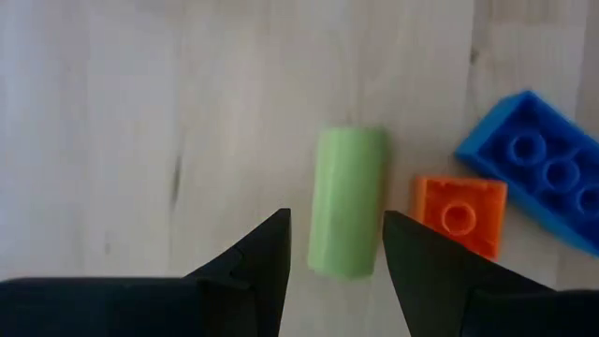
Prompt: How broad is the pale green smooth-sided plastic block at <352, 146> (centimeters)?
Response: 2.9 centimeters

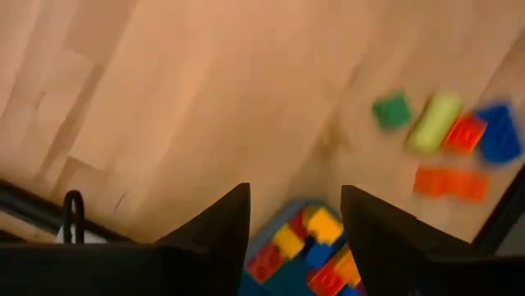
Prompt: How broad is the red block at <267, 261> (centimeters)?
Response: 2.5 centimeters

